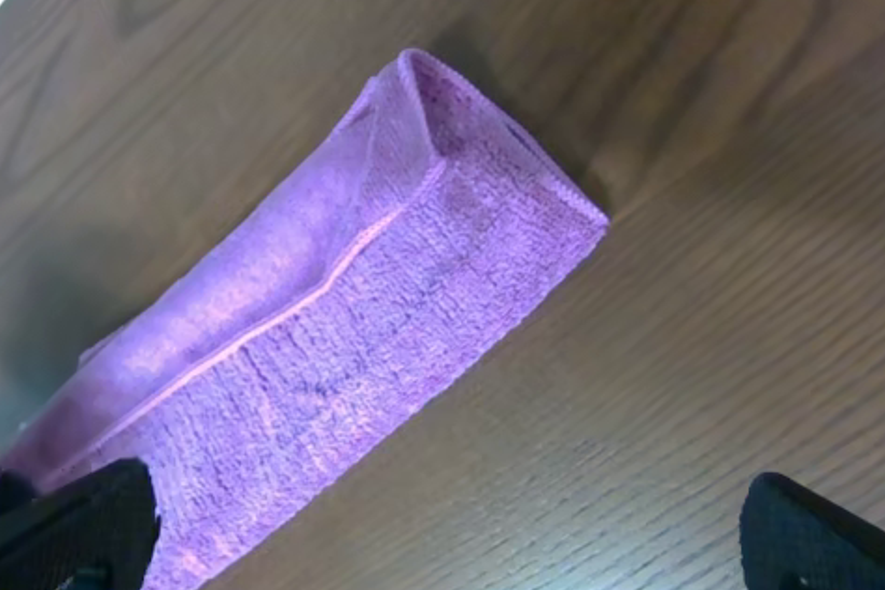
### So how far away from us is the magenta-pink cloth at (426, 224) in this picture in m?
Approx. 0.234 m

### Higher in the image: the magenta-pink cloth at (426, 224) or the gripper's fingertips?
The magenta-pink cloth at (426, 224)

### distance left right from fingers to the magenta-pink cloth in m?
Left: 0.008 m

